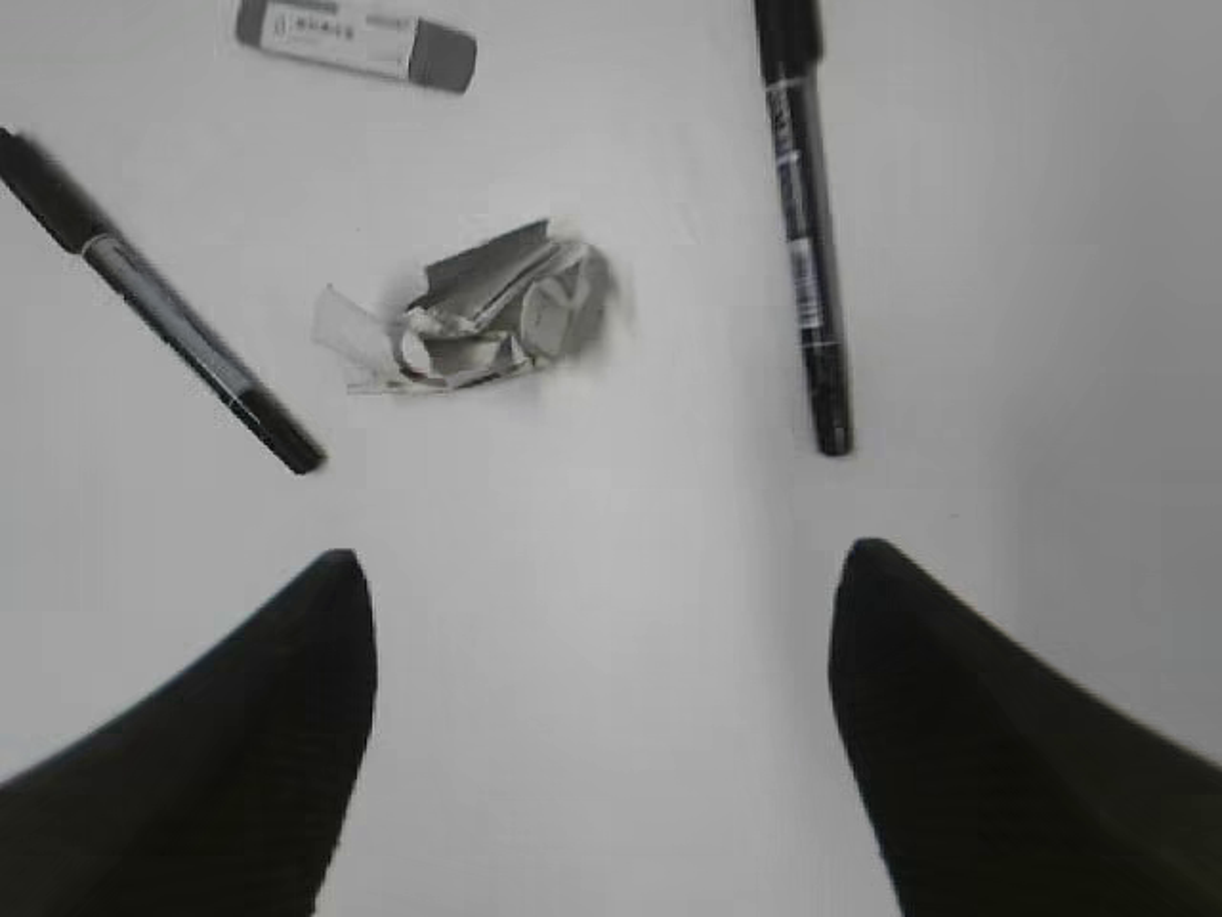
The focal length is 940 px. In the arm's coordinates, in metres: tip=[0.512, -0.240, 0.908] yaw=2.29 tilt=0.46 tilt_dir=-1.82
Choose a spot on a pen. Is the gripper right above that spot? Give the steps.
Pen: at (35, 180)
Where the gripper would land: (725, 497)
Offset right in the image ≈ -0.196 m
Offset up in the image ≈ 0.088 m
Image right, in the arm's axes = (cos(yaw), sin(yaw)) = (cos(2.29), sin(2.29)) = (-0.659, 0.752)
Image up, in the arm's axes = (-sin(yaw), cos(yaw)) = (-0.752, -0.659)
Move = offset right × image right + offset up × image up = -0.196 × (-0.659, 0.752) + 0.088 × (-0.752, -0.659) = (0.063, -0.205) m
New position = tip + move = (0.512, -0.240) + (0.063, -0.205) = (0.575, -0.445) m
Distance to move = √(0.063² + (-0.205)²) = 0.214 m
Lined up (within 0.02 m)? 0.214 ≥ 0.02, so no
